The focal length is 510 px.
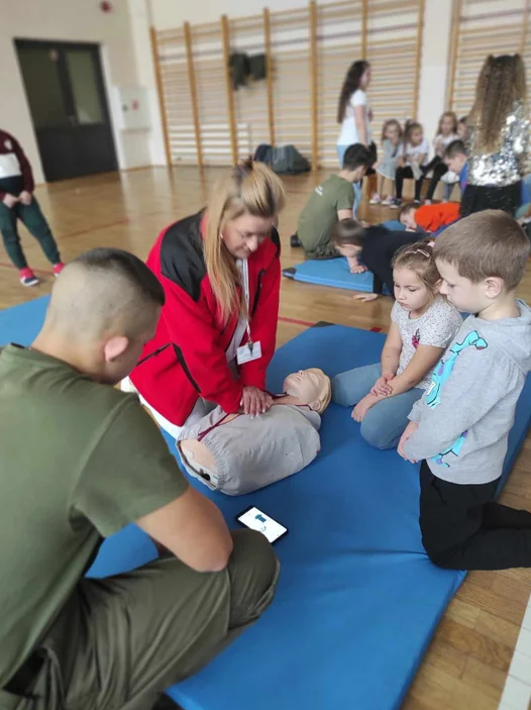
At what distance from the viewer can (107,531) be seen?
2.67ft

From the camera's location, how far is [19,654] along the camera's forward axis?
887 millimetres

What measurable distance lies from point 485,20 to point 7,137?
6329 mm

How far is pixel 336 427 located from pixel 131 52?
35.0ft

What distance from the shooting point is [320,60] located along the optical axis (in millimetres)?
8330

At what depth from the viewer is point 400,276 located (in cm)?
171

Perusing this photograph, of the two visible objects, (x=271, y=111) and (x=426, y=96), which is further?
(x=271, y=111)

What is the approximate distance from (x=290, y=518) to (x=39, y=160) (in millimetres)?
9288

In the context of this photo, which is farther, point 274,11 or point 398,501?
point 274,11

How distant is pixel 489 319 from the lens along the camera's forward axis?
3.97 feet

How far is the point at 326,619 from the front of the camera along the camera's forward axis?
51.1 inches

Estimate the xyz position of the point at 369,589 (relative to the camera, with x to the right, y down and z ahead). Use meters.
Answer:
(0.28, 0.62, 1.36)

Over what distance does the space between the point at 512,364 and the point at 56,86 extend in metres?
10.2

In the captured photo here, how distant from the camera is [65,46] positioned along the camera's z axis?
900cm

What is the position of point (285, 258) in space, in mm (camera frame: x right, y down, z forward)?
(164, -804, 4263)

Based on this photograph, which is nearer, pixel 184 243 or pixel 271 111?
pixel 184 243

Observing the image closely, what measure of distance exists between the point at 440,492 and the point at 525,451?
0.67 meters

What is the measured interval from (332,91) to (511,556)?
858 centimetres

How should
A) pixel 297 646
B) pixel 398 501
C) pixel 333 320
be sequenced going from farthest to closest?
pixel 333 320 → pixel 398 501 → pixel 297 646

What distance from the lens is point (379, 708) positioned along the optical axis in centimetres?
109

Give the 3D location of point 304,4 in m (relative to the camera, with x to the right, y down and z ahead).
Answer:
(0.61, -5.53, 8.09)

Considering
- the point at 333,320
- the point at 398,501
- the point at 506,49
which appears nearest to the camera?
the point at 398,501

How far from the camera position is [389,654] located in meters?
1.20
